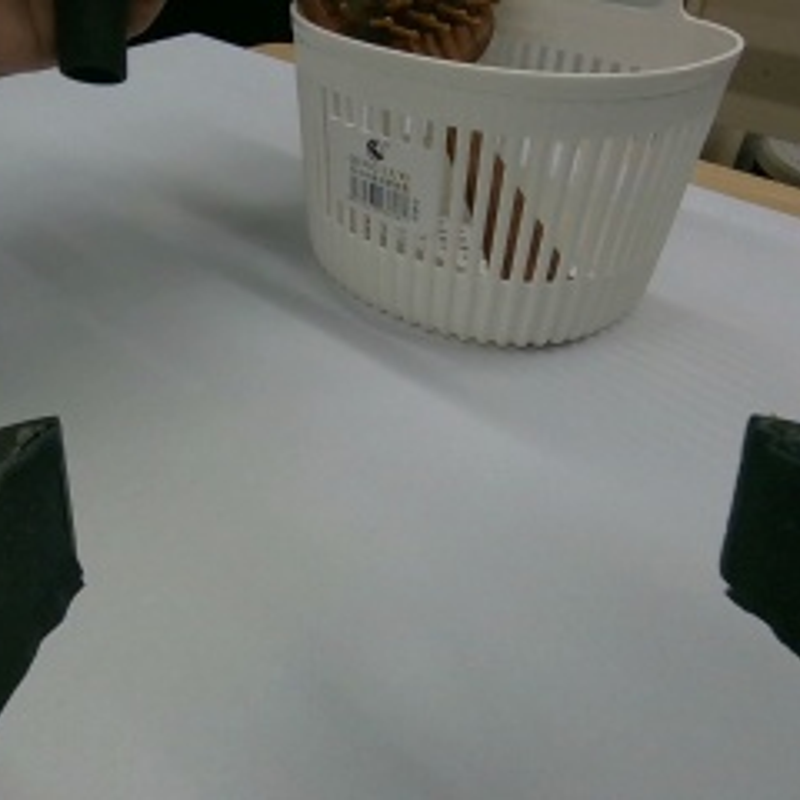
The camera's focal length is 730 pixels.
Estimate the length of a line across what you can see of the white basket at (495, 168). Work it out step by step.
True size ≈ 14.0 cm
Edges: (305, 173), (688, 173)
Size in the image = 688 - 305 = 383 px
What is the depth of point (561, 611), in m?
0.188
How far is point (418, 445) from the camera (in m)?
0.236
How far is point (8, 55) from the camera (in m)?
0.278
